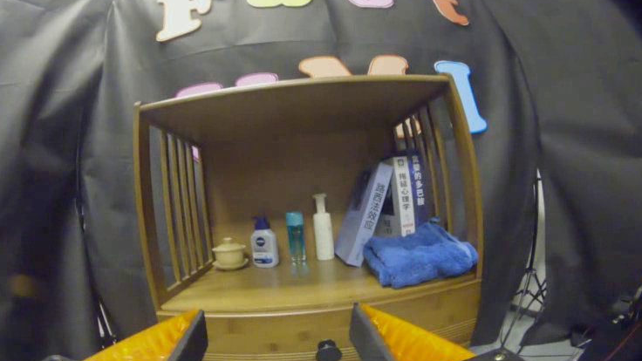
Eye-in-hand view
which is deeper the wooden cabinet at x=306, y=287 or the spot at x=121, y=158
the spot at x=121, y=158

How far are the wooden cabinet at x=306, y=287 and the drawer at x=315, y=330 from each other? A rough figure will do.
~0.11 m

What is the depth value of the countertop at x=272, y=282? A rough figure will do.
~0.52 m

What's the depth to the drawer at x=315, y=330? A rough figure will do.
~0.38 m

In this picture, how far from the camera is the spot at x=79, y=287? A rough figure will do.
~0.51 m

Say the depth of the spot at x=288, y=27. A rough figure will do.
~0.81 m

